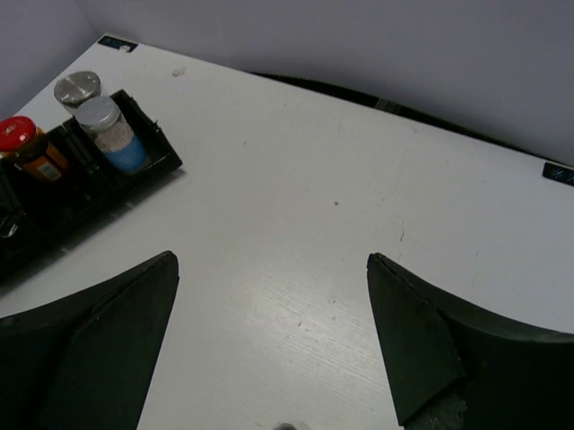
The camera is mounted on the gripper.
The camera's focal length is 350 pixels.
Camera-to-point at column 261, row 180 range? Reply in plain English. 59.5 cm or so.
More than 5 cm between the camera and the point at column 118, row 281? yep
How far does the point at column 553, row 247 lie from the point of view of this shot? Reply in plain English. I'd say 49.3 cm.
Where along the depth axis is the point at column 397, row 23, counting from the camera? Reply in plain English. Roughly 53.7 cm.
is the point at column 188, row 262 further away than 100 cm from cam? nope
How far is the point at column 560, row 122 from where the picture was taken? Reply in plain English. I'd estimate 53.0 cm.
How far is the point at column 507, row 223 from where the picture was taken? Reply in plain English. About 51.7 cm.
